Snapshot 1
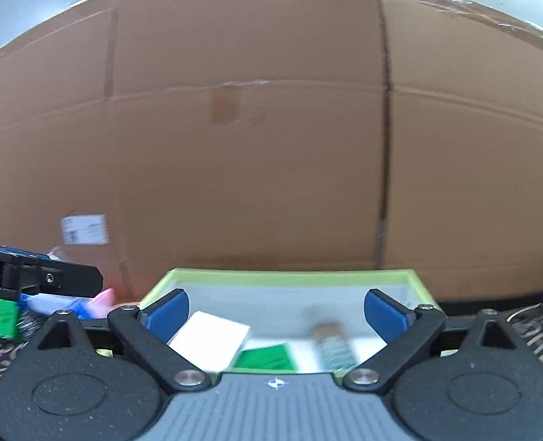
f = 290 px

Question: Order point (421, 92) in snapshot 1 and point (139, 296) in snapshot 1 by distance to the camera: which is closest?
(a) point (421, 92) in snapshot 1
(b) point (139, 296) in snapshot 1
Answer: (a) point (421, 92) in snapshot 1

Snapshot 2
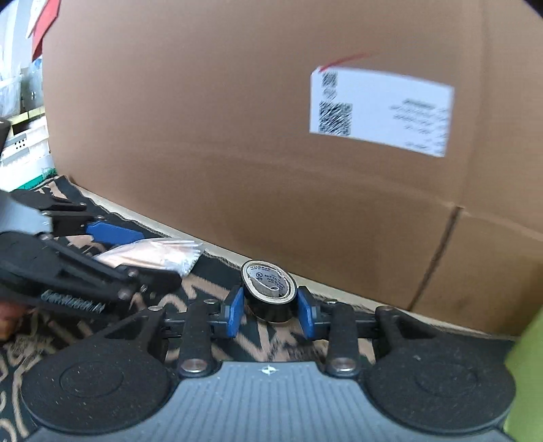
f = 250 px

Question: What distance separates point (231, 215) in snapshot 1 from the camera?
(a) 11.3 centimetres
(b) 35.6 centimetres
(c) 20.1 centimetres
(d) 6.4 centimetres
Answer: (b) 35.6 centimetres

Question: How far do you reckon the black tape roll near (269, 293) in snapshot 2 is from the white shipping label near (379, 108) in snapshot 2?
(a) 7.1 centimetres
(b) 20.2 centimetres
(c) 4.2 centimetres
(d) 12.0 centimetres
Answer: (d) 12.0 centimetres

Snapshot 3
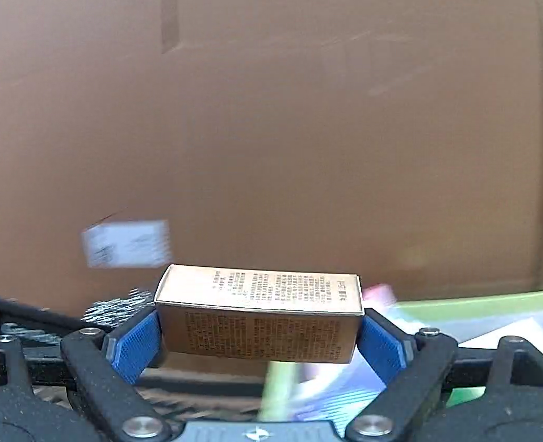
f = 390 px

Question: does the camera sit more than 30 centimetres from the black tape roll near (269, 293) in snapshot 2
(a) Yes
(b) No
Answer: (b) No

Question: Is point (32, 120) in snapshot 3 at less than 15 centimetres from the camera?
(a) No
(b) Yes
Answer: (a) No

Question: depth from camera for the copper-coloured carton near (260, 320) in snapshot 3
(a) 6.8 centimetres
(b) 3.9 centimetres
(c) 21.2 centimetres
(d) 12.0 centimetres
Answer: (d) 12.0 centimetres

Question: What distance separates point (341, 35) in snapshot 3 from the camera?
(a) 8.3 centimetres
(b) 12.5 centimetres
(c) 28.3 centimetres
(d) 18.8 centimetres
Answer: (c) 28.3 centimetres

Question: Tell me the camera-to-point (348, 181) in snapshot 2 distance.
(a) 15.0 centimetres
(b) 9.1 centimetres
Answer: (a) 15.0 centimetres

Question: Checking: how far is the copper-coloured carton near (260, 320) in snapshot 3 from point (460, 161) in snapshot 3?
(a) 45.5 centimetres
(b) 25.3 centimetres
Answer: (b) 25.3 centimetres

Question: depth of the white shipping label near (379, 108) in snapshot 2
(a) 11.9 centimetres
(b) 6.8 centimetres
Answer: (a) 11.9 centimetres

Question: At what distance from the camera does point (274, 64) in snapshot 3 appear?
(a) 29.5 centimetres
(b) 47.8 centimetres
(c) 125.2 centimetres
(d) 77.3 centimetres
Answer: (a) 29.5 centimetres

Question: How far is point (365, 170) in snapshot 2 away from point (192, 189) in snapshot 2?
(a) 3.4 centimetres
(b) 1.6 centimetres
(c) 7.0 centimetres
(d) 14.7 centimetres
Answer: (d) 14.7 centimetres

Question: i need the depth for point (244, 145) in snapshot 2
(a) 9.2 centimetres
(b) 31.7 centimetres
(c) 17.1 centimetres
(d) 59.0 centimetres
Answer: (c) 17.1 centimetres

